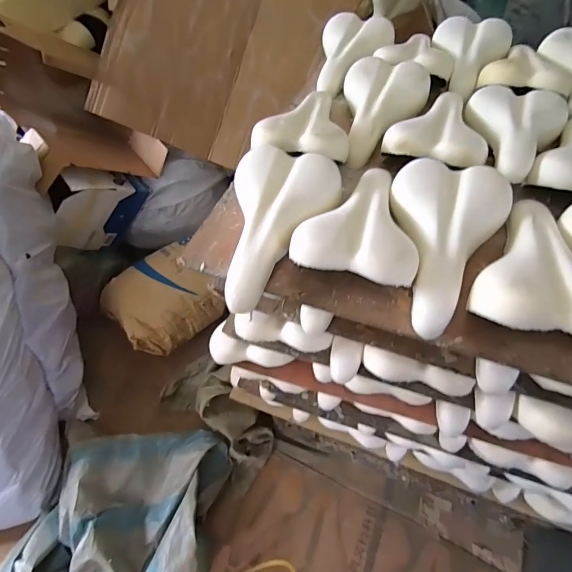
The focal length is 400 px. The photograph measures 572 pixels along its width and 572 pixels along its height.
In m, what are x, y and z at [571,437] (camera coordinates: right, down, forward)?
(0.376, 0.200, 0.527)

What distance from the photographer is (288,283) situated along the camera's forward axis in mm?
549

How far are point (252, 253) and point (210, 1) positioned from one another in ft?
4.29

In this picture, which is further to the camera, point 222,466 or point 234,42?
point 234,42

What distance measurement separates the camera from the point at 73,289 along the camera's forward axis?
4.877ft

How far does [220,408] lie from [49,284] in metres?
0.68

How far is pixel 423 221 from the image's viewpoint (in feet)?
1.72

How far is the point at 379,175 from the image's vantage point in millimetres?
596

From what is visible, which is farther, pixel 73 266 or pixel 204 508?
pixel 73 266

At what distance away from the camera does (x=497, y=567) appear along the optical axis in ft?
3.53

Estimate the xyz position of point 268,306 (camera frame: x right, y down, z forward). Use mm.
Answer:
(-28, 32, 624)

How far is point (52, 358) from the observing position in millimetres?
1253

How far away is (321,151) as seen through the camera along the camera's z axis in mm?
624

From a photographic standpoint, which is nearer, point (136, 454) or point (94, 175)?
point (136, 454)

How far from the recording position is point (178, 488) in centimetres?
112.1

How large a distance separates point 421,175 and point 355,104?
262mm

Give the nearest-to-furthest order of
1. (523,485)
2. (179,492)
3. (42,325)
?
1. (523,485)
2. (179,492)
3. (42,325)

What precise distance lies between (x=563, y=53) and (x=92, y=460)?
146.7cm

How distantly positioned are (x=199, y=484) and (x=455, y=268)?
0.96 meters

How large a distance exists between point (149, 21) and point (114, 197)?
0.61m

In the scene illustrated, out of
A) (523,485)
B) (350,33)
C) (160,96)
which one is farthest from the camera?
(160,96)

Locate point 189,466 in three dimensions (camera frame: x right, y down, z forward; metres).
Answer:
(-0.277, 0.517, 1.145)

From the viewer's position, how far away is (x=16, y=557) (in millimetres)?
1015
